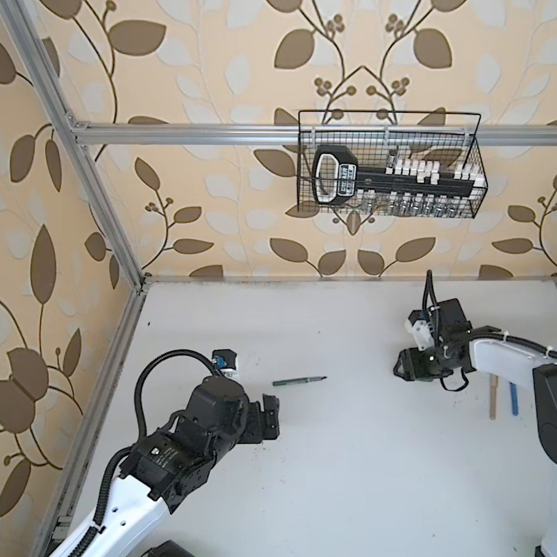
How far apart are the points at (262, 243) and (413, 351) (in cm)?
50.3
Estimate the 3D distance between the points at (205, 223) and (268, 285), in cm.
22.8
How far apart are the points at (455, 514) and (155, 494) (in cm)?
59.3
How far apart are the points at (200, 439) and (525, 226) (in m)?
0.943
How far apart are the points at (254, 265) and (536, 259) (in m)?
0.757
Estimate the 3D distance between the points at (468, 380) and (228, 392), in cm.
48.3
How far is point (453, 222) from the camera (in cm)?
112.5
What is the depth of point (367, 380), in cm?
102.0
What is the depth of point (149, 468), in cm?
52.2
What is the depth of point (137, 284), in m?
1.250
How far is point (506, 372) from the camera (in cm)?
65.7
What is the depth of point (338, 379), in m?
1.028
